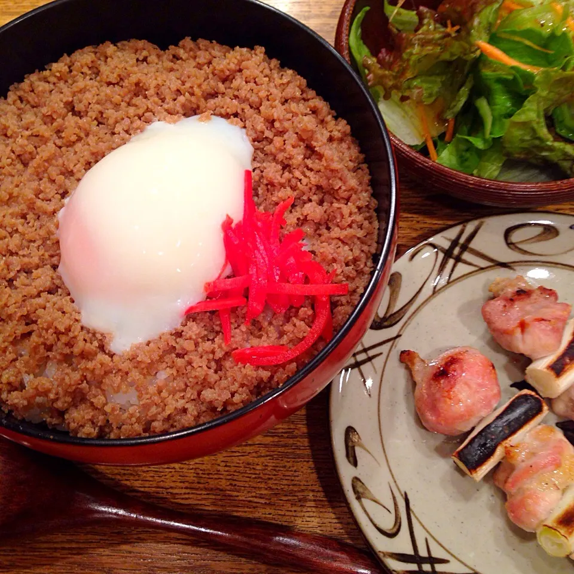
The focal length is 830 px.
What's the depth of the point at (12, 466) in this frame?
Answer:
28.3 cm
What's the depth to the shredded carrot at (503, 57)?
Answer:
33.9 cm
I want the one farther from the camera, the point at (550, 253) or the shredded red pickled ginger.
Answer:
The point at (550, 253)
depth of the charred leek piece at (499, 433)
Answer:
29.3 cm
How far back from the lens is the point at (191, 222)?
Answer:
27.5 cm
